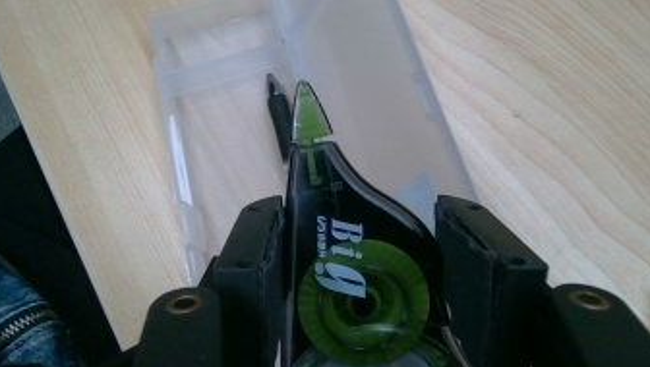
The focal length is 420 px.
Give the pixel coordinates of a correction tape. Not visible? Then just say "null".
(354, 277)
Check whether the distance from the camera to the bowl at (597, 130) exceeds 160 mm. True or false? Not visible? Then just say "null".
null
